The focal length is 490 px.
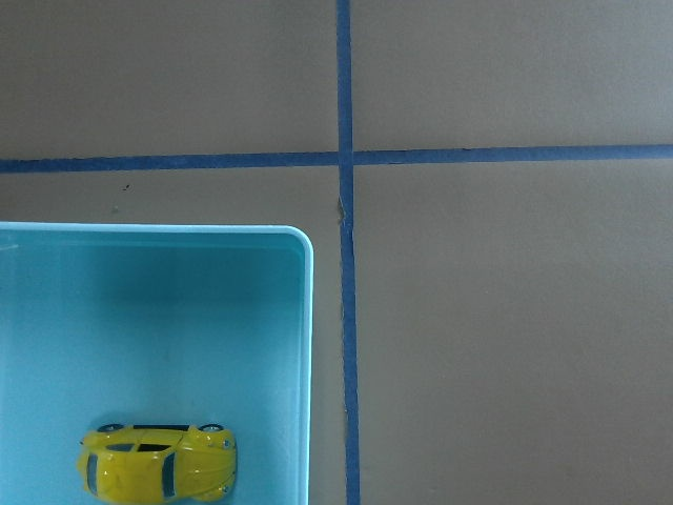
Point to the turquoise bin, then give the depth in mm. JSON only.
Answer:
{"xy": [308, 368], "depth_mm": 355}

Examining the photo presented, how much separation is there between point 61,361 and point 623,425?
0.413 metres

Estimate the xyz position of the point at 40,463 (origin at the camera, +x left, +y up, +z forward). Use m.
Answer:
(0.216, -0.154, 0.352)

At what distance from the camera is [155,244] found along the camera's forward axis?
0.353 meters

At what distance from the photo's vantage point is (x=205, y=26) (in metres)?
0.357

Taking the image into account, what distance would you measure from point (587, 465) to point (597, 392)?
5.4 centimetres

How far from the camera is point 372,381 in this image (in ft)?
1.167

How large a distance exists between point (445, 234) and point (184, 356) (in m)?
0.210

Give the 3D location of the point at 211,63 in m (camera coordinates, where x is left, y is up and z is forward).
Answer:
(0.092, 0.137, 0.356)

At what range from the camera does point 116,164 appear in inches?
13.98

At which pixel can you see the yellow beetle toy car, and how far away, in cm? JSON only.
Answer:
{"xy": [158, 462], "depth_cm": 31.5}

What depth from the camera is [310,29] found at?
357 mm

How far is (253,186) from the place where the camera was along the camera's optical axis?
35.6 centimetres

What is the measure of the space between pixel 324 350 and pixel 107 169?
0.676ft

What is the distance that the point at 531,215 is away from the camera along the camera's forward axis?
35.7 cm

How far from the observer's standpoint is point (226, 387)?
0.353 metres
